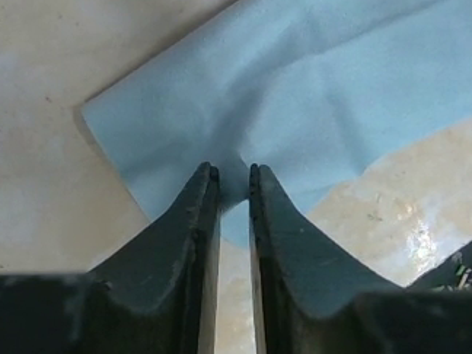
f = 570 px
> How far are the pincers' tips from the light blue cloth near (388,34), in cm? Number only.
6.1
